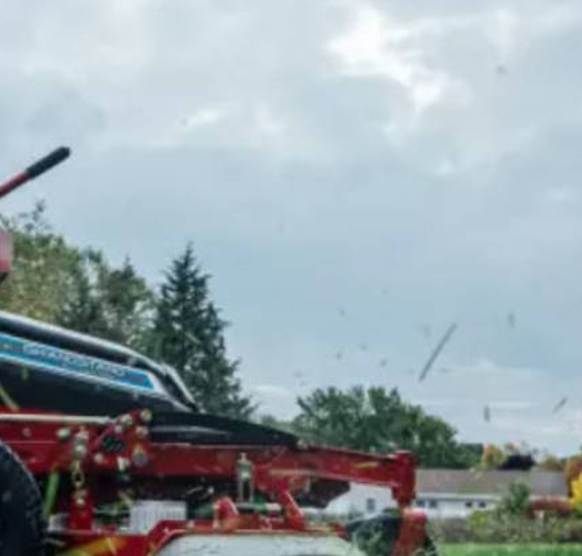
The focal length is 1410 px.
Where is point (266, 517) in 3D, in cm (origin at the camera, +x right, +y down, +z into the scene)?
(-9, 87, 513)

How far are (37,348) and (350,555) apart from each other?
61.4 inches

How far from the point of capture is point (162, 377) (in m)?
5.86

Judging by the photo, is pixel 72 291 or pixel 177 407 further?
pixel 72 291

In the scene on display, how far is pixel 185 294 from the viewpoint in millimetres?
48980

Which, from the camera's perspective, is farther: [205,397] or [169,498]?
[205,397]

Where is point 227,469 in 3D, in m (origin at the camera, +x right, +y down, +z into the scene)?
(-0.25, 0.73, 5.43)

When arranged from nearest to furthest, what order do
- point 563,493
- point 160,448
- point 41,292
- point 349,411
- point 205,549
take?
point 205,549, point 160,448, point 349,411, point 41,292, point 563,493

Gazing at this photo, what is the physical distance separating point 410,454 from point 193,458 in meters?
0.94

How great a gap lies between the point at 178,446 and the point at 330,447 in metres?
0.63

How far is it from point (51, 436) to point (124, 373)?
541 millimetres

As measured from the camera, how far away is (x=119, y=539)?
4.70 metres

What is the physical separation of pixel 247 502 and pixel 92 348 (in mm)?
871

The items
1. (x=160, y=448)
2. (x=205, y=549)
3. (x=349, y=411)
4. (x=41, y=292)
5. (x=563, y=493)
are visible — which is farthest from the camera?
(x=563, y=493)

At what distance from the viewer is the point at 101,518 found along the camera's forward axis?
5.56 metres

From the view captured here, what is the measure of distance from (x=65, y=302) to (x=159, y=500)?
31.9m

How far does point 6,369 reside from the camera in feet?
17.2

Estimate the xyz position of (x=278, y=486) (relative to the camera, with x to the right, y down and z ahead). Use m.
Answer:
(-0.05, 0.81, 5.50)

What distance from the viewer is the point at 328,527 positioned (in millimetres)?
5272

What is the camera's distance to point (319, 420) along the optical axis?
26.0 metres

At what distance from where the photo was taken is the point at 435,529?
84.7 feet

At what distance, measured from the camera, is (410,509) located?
5853 millimetres

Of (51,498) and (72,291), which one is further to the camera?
(72,291)
